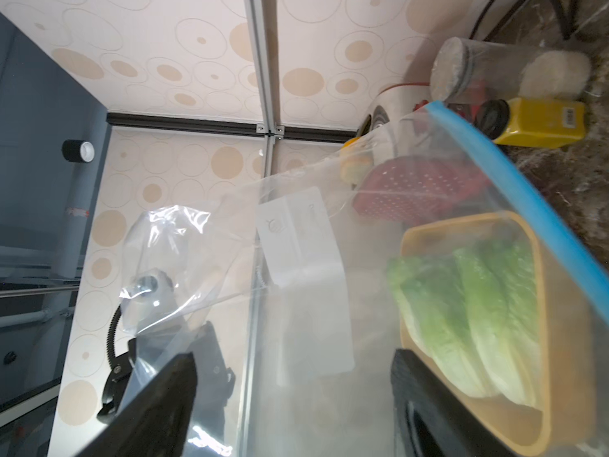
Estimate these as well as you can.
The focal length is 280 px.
1. Compared with the jaws, is the yellow bottle at (x=545, y=123) on the left or the right?
1: left
2: right
2
2. Please report the left/right offset of the white label at (x=570, y=114) from the gripper.
1: left 31.1 cm
2: right 31.1 cm
2
3. Teleop check — nudging the hand 10 cm forward, would it still be short of the yellow bottle at (x=545, y=123)?
1: No
2: Yes
2
4. tcp to the white label at (x=570, y=114) along the approach axis, how far
1: 26.3 cm
2: 13.5 cm
1
